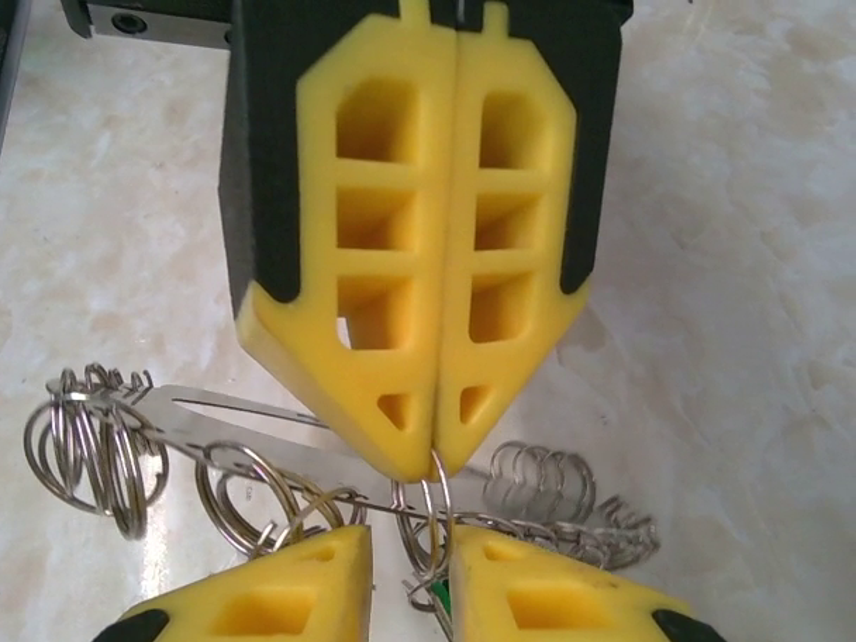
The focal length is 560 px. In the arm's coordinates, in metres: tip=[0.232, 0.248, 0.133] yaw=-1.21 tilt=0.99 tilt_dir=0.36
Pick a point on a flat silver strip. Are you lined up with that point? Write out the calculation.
Flat silver strip: pixel (240, 413)
Going straight down, the gripper lands at: (411, 615)
Offset right in the picture ≈ -0.072 m
Offset up in the picture ≈ 0.078 m
Picture right, in the arm's axes = (cos(yaw), sin(yaw)) = (cos(-1.21), sin(-1.21)) = (0.353, -0.936)
Picture up, in the arm's axes = (-sin(yaw), cos(yaw)) = (0.936, 0.353)
Move = offset right × picture right + offset up × picture up = -0.072 × (0.353, -0.936) + 0.078 × (0.936, 0.353) = (0.048, 0.095) m
Target = tip + move = (0.232, 0.248) + (0.048, 0.095) = (0.280, 0.343) m
Distance to move = √(0.048² + 0.095²) = 0.106 m
Lined up (within 0.02 m)? 0.106 ≥ 0.02, so no
